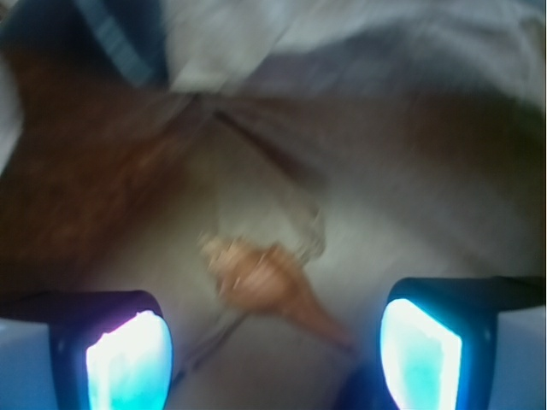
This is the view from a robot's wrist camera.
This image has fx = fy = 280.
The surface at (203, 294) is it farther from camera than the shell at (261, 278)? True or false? True.
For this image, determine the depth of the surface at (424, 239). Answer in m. 0.124 m.
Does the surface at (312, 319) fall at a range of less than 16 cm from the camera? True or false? True.
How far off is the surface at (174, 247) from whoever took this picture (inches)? 6.0 in.
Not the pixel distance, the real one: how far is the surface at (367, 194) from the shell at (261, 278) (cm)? 6.3 cm.
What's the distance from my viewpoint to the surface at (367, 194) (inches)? 5.2 in.
